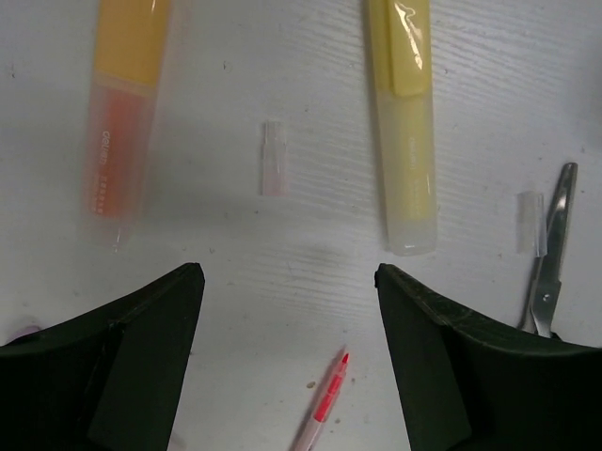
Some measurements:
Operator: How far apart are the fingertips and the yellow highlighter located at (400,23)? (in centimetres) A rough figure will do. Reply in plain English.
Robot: Measured at the fingertips, my distance to the yellow highlighter located at (400,23) is 11 cm.
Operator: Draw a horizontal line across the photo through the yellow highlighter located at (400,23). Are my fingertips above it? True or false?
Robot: False.
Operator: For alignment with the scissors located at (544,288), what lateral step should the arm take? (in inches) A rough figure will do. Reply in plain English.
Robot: Relative to the jaws, the side-to-side position of the scissors located at (544,288) is 5 in right.
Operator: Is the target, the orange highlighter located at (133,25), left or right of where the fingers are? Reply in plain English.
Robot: With respect to the fingers, the orange highlighter located at (133,25) is located on the left.
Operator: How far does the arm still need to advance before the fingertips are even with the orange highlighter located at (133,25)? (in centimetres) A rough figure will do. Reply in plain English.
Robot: The forward distance from the fingertips along the gripper's axis to the orange highlighter located at (133,25) is 6 cm.
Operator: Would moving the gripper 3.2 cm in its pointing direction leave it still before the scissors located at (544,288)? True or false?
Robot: False
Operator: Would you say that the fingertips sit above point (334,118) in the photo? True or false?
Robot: False.
